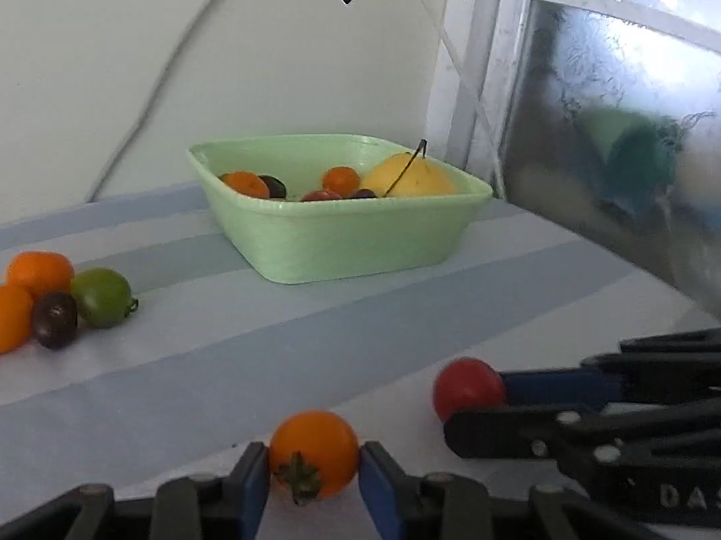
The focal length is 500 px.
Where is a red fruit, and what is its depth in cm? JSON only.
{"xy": [467, 385], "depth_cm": 17.5}
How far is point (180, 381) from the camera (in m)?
0.20
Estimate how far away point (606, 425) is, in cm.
11.6
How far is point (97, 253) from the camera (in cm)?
29.5
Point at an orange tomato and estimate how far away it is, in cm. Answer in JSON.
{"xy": [314, 445], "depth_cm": 14.2}
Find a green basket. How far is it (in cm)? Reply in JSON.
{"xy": [296, 242], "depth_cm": 25.2}
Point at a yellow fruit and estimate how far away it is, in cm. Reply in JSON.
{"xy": [422, 179], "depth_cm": 27.9}
